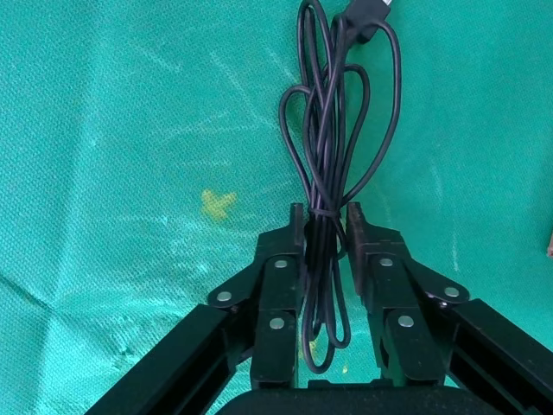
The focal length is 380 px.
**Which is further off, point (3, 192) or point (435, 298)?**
point (3, 192)

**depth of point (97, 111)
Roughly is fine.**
approx. 15 cm

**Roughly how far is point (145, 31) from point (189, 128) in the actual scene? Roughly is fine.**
approx. 4 cm

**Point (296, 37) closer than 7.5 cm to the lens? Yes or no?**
no

